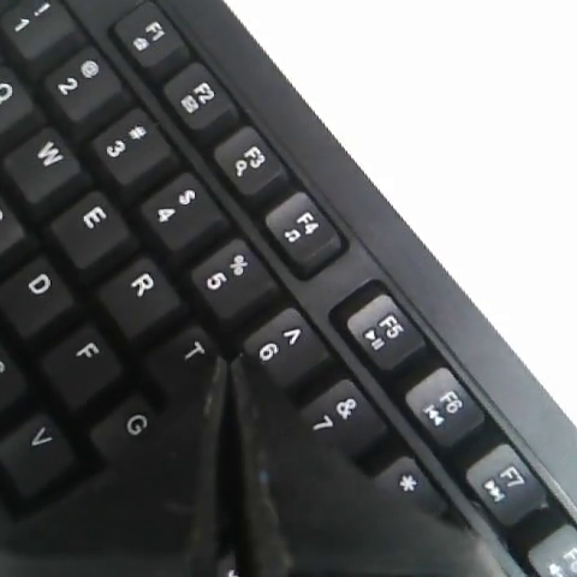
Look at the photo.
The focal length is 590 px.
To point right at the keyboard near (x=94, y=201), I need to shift 1.2 inches left and 1.6 inches up.
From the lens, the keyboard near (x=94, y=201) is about 5.3 inches away.
